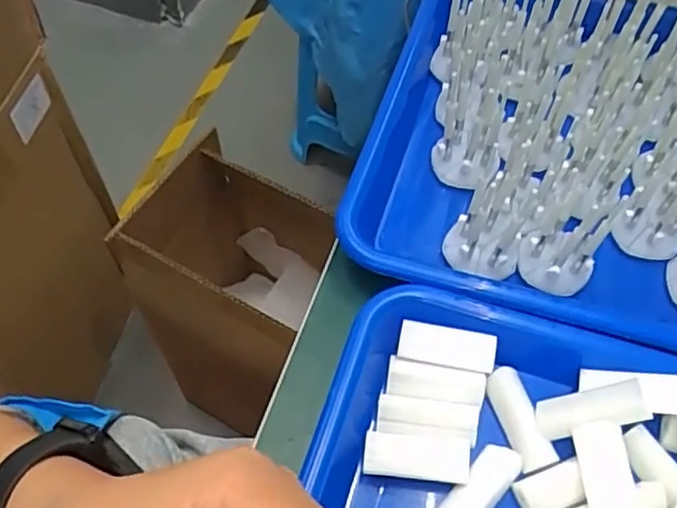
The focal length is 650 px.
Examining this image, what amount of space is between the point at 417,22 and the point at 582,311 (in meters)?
0.23

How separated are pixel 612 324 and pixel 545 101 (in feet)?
0.42

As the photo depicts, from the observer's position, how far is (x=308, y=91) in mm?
1181

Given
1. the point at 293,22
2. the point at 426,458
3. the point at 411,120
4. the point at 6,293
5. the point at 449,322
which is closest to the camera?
the point at 426,458

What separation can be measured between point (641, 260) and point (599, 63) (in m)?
0.14

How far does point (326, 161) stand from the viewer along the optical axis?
130.5 centimetres

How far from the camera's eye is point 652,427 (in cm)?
29.4

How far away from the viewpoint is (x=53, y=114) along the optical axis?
0.80m

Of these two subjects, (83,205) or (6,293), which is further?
(83,205)

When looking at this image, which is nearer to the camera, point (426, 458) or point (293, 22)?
point (426, 458)

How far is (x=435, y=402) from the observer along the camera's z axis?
297mm

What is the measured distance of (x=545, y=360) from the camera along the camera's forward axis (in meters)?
0.31

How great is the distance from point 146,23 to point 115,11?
0.08 meters

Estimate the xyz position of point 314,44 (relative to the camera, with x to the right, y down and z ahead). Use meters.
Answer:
(-0.040, -0.348, 1.081)

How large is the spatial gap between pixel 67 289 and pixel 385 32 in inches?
20.23

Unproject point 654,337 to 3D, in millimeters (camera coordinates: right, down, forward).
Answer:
(148, 39, 305)

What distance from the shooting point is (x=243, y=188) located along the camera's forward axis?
859 millimetres

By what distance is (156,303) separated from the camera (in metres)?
0.75

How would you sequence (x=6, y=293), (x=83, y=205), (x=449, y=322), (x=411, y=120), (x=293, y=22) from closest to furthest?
(x=449, y=322)
(x=411, y=120)
(x=6, y=293)
(x=83, y=205)
(x=293, y=22)

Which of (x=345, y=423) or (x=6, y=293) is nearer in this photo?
(x=345, y=423)

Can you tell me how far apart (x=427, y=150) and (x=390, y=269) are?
3.98 inches

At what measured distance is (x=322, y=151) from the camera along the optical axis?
127.1cm

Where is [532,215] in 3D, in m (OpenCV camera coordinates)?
(0.104, -0.021, 0.347)
